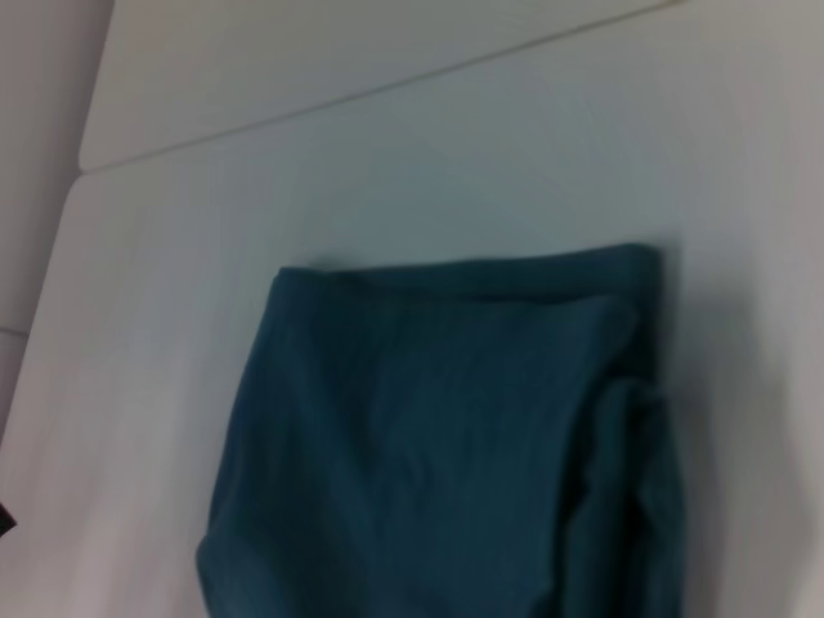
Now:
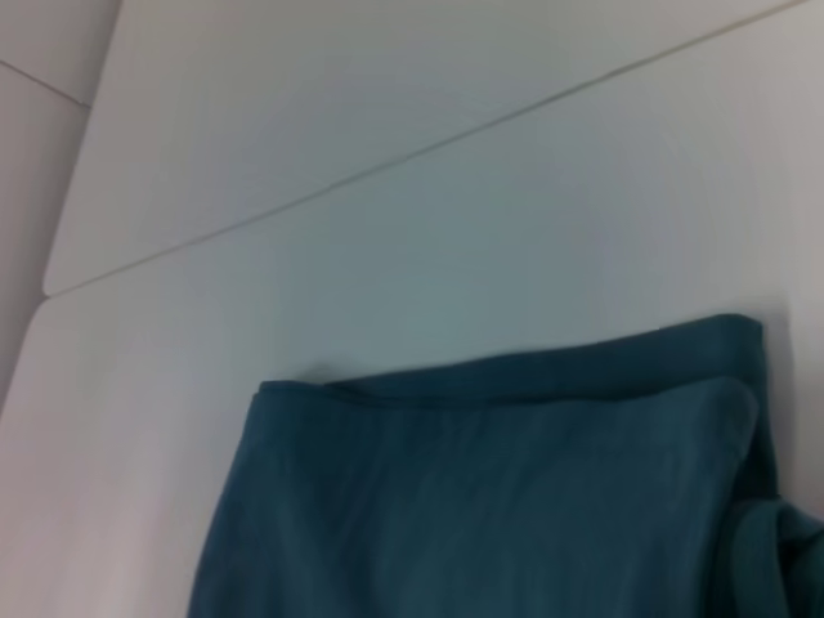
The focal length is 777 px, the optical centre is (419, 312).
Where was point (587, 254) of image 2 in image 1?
[546, 183]
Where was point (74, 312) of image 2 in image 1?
[110, 189]
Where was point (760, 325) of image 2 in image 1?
[657, 253]
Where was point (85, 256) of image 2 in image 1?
[118, 138]
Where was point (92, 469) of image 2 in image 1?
[133, 328]
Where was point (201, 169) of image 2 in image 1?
[226, 66]
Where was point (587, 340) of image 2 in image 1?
[538, 253]
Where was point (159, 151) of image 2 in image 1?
[185, 43]
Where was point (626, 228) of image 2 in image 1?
[577, 164]
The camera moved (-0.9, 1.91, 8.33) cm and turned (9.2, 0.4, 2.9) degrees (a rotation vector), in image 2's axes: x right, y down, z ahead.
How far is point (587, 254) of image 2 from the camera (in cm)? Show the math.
Same point in image 1: (546, 183)
Lens distortion: small
With the camera's turn undone = (546, 183) rotated by (-9.2, -0.4, -2.9) degrees = (535, 303)
Parallax in x = 535 - 587 = -52 px
Pixels from centre = 535 - 419 = 116 px
Depth = (focal length * move right - pixels from centre * move ahead) / parallax = (777 * (-0.9) - 116 * 8.33) / (-52) = (-699.3 - 966.28) / (-52) = -1665.58 / (-52) = 32.0 cm
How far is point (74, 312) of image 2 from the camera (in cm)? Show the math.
Same point in image 1: (110, 189)
Lens distortion: small
With the camera's turn undone = (110, 189) rotated by (-9.2, -0.4, -2.9) degrees = (104, 330)
Parallax in x = 104 - 74 = 30 px
Pixels from centre = 104 - 419 = -315 px
Depth = (focal length * move right - pixels from centre * move ahead) / parallax = (777 * (-0.9) - (-315) * 8.33) / 30 = (-699.3 - (-2623.95)) / 30 = 1924.65 / 30 = 64.2 cm
